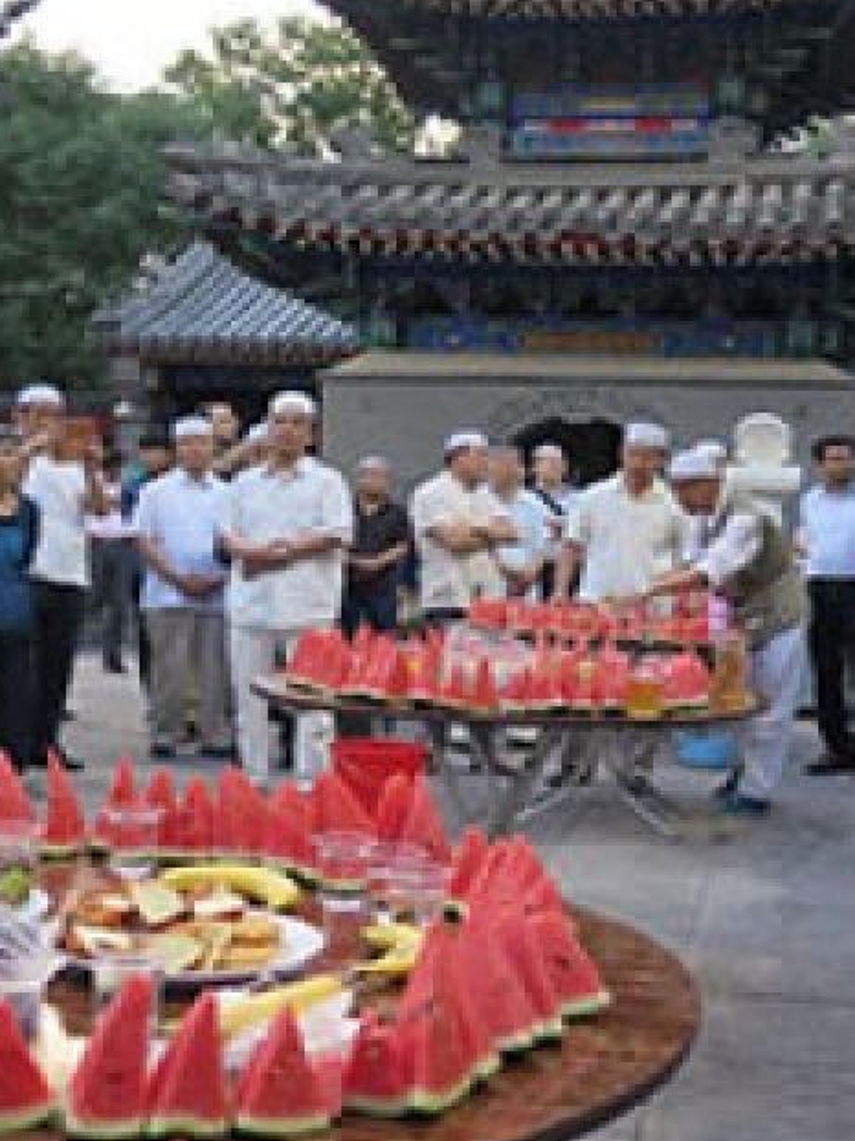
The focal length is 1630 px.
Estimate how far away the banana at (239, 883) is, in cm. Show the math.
Edge pixels: (161, 871), (302, 897)
True size ~ 22.6 cm
Size in pixels = sqrt((302 - 161)**2 + (897 - 871)**2) = 143 px
Distance from the camera = focal length * true size / size in pixels = 1630 * 22.6 / 143 = 257.6 cm
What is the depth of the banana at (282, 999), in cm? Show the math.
Edge pixels: (219, 1023), (343, 980)
True size ~ 15.1 cm
Size in pixels = sqrt((343 - 219)**2 + (1023 - 980)**2) = 131 px
Distance from the camera = focal length * true size / size in pixels = 1630 * 15.1 / 131 = 187.9 cm
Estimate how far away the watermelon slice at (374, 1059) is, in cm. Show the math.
Edge pixels: (376, 1014), (373, 1115)
True size ~ 10.7 cm
Size in pixels = sqrt((376 - 373)**2 + (1115 - 1014)**2) = 101 px
Distance from the camera = focal length * true size / size in pixels = 1630 * 10.7 / 101 = 172.7 cm
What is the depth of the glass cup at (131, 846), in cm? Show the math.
Edge pixels: (131, 804), (131, 878)
True size ~ 12.7 cm
Size in pixels = 878 - 804 = 74 px
Distance from the camera = focal length * true size / size in pixels = 1630 * 12.7 / 74 = 279.7 cm
